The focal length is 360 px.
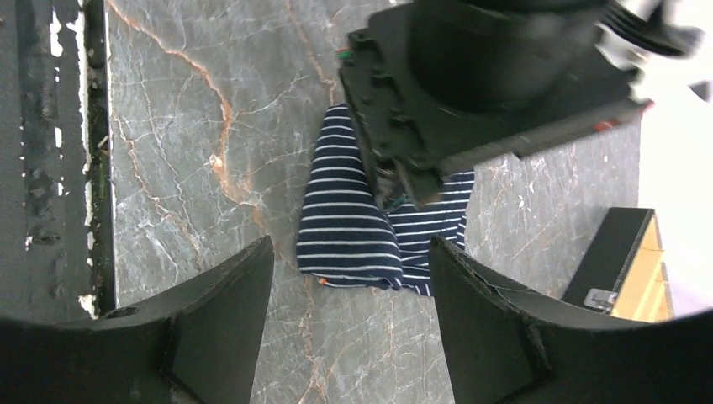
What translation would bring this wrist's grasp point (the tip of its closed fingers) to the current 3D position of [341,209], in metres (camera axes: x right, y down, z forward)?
(-0.005, -0.014, 0.046)

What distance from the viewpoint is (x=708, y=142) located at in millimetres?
529

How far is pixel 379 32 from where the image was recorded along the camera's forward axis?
141 mm

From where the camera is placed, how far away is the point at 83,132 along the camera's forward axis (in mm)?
143

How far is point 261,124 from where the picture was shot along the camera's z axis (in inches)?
7.42

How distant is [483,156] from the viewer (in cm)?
11.6

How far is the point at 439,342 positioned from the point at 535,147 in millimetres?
202

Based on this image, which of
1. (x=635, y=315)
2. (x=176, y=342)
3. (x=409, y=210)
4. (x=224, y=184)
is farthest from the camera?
(x=635, y=315)

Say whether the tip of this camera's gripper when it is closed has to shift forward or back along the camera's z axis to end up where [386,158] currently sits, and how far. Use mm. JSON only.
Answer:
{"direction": "back", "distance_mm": 25}

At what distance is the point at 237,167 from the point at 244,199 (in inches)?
0.66

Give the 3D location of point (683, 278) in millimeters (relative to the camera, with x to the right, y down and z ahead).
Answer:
(512, 116, 560)

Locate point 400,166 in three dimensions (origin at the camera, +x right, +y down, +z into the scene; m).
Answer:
(0.015, -0.012, 0.122)

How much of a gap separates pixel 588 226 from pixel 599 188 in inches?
2.28

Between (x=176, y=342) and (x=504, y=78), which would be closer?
(x=176, y=342)

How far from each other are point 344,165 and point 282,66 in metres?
0.062

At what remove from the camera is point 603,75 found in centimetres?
12.0

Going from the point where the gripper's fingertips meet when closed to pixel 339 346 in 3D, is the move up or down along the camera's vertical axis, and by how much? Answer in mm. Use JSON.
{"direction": "down", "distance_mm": 71}

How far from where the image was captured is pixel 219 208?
177 millimetres

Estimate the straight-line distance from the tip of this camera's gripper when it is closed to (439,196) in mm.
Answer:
47

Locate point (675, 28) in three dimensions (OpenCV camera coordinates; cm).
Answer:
(11.2, -6.1, 12.6)

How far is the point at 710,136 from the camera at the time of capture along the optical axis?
0.528 m

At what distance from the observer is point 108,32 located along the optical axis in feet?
0.484

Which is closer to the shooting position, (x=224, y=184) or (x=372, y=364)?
(x=224, y=184)

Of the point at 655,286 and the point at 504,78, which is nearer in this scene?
the point at 504,78

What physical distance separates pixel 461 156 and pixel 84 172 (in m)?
0.145

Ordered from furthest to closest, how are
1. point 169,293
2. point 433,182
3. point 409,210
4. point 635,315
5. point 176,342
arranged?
point 635,315
point 409,210
point 433,182
point 169,293
point 176,342

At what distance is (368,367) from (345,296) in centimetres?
5.3
